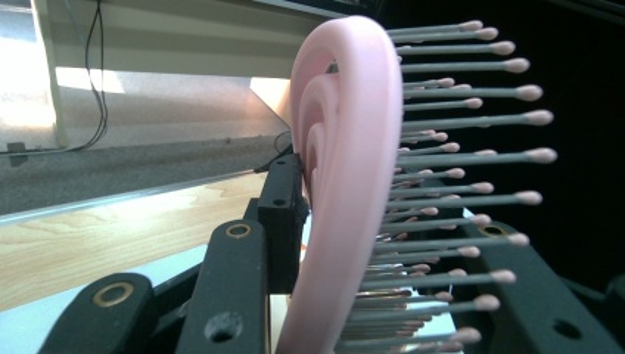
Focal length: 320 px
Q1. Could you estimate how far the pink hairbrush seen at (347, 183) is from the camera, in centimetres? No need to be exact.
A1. 5 cm

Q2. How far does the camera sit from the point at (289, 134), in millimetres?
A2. 1891 mm

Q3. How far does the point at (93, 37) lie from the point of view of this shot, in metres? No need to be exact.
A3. 1.11 m

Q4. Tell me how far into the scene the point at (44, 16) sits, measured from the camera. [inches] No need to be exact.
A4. 40 in

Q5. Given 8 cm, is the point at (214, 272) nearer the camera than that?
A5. yes

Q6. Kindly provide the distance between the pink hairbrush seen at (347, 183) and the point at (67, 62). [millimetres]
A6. 1439 mm

